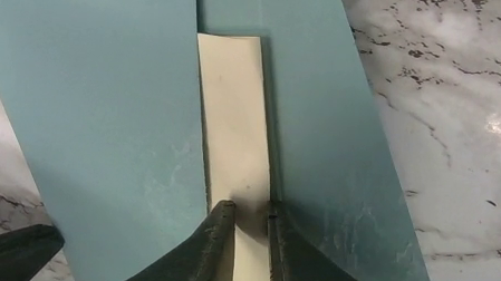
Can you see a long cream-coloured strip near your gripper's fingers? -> Yes, you can
Report the depth value at the point seen at 232,107. [cm] -> ~13.4cm.
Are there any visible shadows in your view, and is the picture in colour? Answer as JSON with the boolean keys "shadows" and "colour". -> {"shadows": true, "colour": true}
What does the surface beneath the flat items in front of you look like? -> Pale marble with dark veins
So if I just push forward from here, do I pass within 2cm of the point seen at 232,107? -> Nope.
